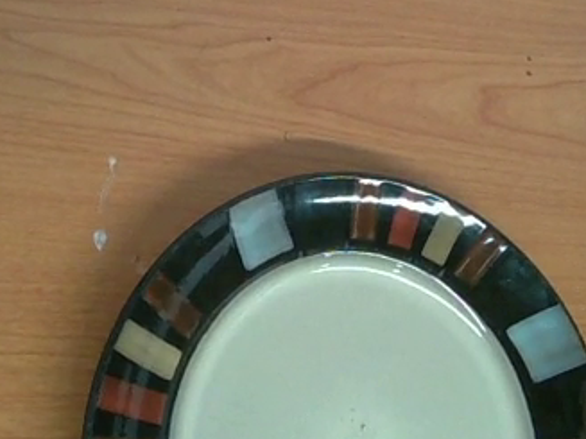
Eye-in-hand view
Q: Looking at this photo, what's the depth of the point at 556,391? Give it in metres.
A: 0.322
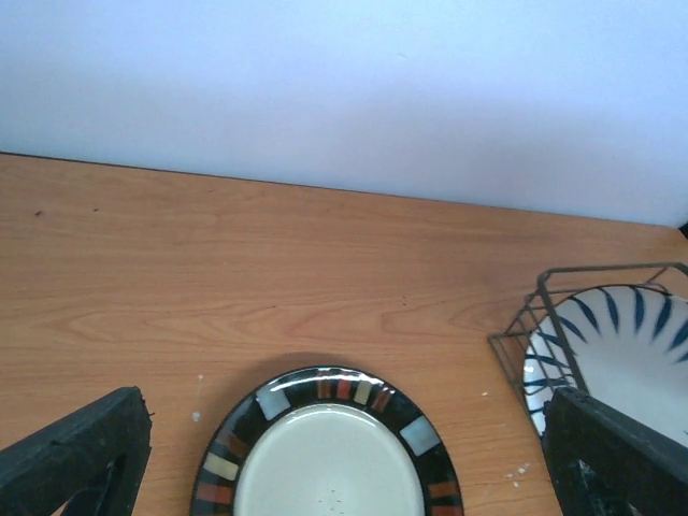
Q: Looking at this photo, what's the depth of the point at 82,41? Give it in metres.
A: 0.377
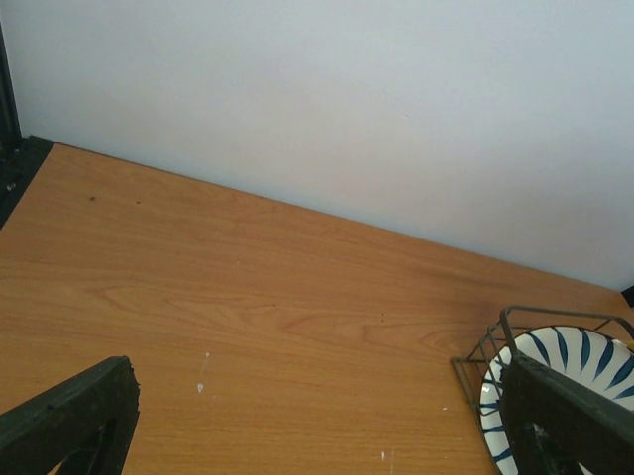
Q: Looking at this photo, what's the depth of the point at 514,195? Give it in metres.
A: 0.620
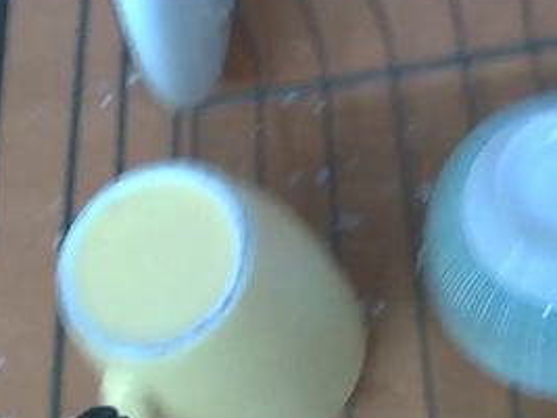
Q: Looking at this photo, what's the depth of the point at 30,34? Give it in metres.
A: 0.431
